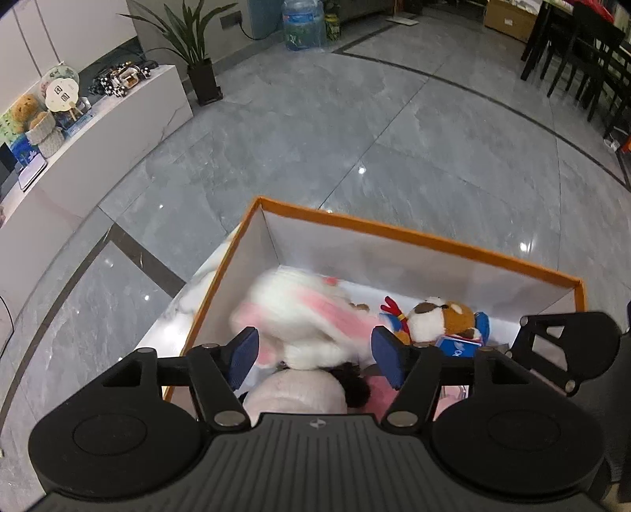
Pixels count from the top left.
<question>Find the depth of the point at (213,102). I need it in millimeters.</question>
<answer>I'd say 1160 millimeters.</answer>
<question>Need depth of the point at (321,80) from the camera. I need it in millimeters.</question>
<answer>About 1184 millimeters.</answer>
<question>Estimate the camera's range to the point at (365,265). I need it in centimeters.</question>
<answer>The camera is 25.1 centimeters from the point at (365,265).</answer>
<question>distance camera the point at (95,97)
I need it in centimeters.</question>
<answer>Close to 80.9 centimeters.</answer>
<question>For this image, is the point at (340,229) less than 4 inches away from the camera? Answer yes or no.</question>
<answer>no</answer>
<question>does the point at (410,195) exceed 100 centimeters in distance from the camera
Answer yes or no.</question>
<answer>no</answer>
